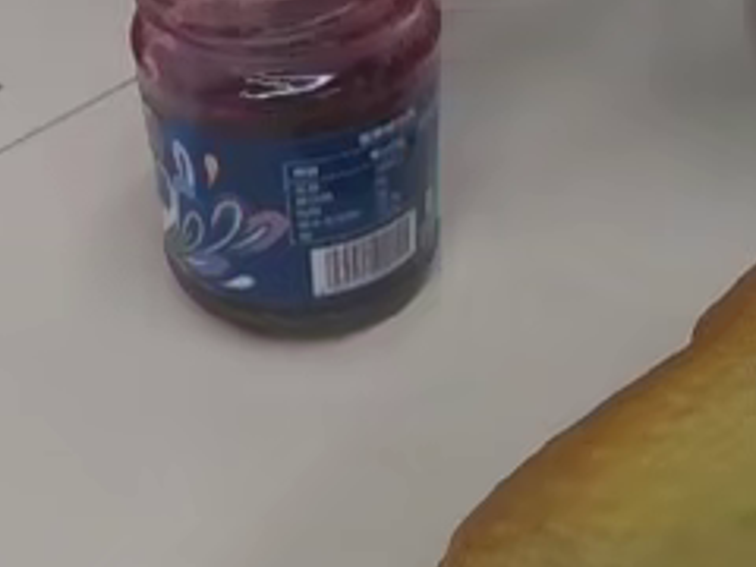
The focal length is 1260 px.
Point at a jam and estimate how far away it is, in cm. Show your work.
Position in the image: (285, 61)
Edges: (146, 99), (433, 99)
Span in the image = 433 − 146 = 287 px
Physical span ≈ 5.3 cm
Distance = focal length × physical span ÷ span in the image = 1260 × 5.3 ÷ 287 = 23.3 cm
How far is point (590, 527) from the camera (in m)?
0.195
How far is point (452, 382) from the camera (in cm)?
24.8
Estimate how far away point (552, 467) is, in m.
0.205
